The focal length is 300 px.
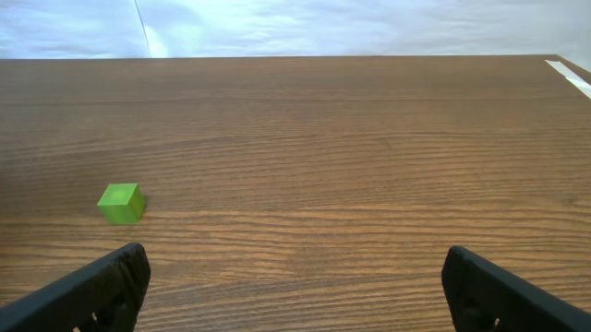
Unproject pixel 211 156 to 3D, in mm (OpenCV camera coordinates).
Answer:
(-97, -15, 352)

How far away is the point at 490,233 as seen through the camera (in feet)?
0.89

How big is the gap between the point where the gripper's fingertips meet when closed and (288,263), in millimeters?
155

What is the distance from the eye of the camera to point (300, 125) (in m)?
0.40

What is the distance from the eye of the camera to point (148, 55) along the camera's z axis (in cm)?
57.4

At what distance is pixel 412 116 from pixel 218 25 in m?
0.38

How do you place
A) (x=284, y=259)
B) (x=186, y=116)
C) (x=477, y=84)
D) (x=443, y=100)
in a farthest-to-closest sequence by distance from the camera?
1. (x=477, y=84)
2. (x=443, y=100)
3. (x=186, y=116)
4. (x=284, y=259)

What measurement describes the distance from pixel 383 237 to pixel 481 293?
19.3cm

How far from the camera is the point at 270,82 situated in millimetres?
497

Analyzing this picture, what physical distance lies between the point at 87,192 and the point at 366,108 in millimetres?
359

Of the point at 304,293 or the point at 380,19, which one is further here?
the point at 380,19

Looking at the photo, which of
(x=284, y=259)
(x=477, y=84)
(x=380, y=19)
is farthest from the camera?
(x=380, y=19)

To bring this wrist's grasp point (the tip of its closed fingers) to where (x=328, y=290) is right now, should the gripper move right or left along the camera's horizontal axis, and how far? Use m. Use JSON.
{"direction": "right", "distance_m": 0.026}

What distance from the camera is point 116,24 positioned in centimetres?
53.5

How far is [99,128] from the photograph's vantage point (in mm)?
394

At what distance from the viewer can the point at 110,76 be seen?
20.24 inches

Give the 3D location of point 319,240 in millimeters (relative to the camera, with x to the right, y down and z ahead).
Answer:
(22, 62, 265)

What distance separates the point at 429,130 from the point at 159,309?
1.186 ft

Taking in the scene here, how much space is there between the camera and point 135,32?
54.6cm

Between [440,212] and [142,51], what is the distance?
574mm

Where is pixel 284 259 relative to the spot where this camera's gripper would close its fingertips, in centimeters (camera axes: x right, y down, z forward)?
(-0.8, 4.4, 15.1)

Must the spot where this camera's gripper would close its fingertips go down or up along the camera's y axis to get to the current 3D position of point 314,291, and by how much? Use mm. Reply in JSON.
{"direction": "down", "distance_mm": 63}

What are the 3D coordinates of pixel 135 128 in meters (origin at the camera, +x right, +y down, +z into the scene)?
(-0.208, -0.053, 0.395)

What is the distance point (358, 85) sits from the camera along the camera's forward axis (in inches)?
19.30

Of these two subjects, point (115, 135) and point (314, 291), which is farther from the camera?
point (115, 135)

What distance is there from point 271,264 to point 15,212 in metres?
0.25

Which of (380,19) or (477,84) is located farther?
(380,19)
